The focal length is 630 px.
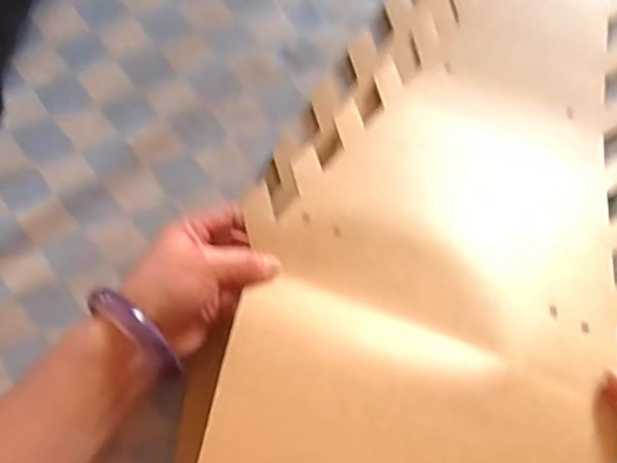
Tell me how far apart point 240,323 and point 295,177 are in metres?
0.12

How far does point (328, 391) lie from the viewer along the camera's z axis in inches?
14.42

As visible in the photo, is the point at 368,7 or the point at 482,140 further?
the point at 368,7

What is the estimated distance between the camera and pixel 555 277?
1.345 feet

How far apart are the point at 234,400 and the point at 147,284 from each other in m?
0.08

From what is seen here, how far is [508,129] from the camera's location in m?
0.48

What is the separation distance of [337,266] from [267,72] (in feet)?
0.61

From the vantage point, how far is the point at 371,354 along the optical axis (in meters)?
0.38

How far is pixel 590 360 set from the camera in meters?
0.38

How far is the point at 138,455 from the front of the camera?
1.394 feet

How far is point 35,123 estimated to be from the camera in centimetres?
50.8

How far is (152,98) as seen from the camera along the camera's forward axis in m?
0.51

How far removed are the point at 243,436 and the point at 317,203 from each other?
0.538 feet

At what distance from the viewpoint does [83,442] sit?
0.35 meters

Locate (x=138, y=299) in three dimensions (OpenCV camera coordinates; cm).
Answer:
(-9.7, 4.0, 37.2)

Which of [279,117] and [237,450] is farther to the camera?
[279,117]

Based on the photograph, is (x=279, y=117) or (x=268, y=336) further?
(x=279, y=117)

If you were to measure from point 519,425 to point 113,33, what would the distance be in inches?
16.56

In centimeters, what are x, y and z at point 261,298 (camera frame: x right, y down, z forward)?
(-2.8, 4.3, 39.4)

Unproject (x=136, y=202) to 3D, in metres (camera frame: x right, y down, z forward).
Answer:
(-0.127, -0.019, 0.490)

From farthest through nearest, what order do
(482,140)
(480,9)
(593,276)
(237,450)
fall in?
(480,9), (482,140), (593,276), (237,450)

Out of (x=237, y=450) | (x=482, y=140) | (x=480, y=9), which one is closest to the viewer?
(x=237, y=450)

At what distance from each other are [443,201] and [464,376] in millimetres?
128
